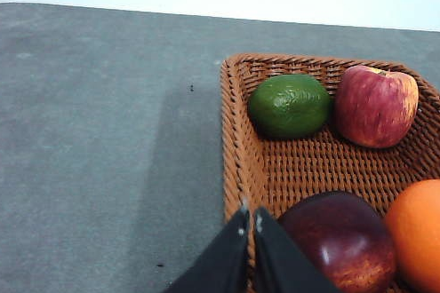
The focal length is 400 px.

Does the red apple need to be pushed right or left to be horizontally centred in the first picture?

left

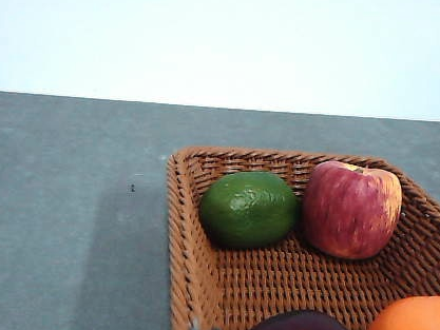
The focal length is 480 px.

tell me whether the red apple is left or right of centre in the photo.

right

